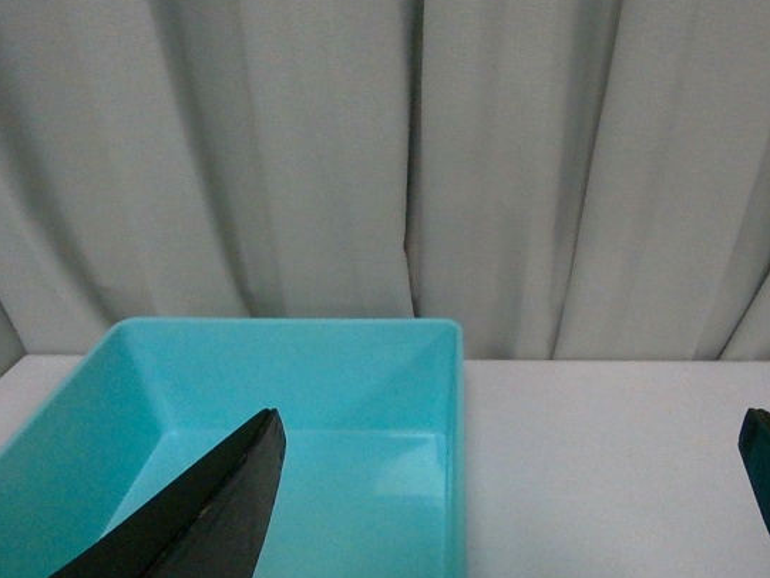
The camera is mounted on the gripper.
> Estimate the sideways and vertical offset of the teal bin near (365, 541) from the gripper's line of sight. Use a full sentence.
To aim the arm at the teal bin, jog it 6.5 cm left and 25.1 cm down.
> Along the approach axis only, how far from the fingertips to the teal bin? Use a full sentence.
Projected onto the approach axis, the distance from the fingertips to the teal bin comes to 15.9 cm.
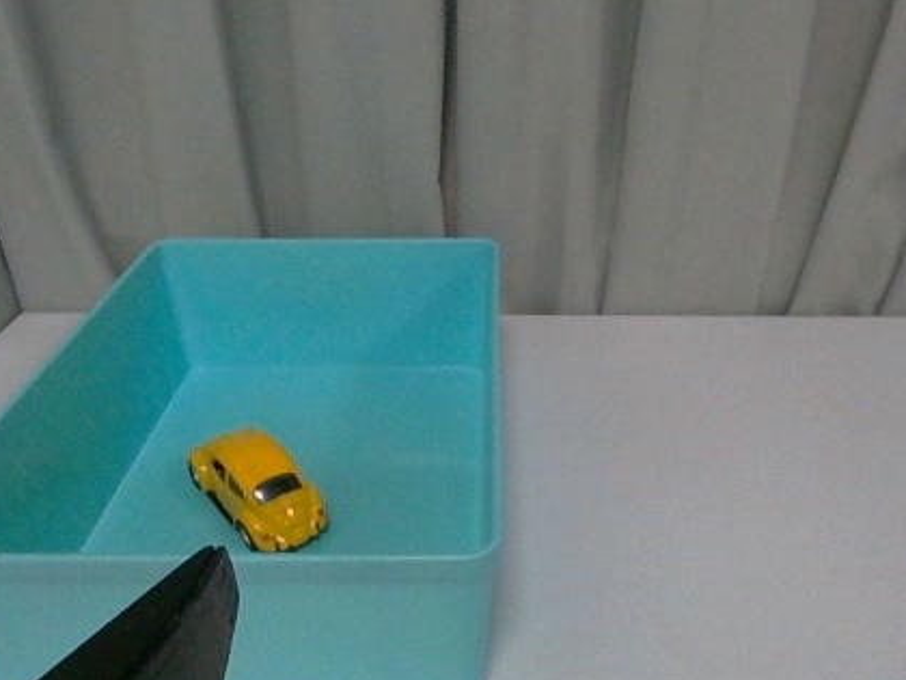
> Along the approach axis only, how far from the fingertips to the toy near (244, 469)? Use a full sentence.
Projected onto the approach axis, the distance from the fingertips to the toy near (244, 469) comes to 27.8 cm.
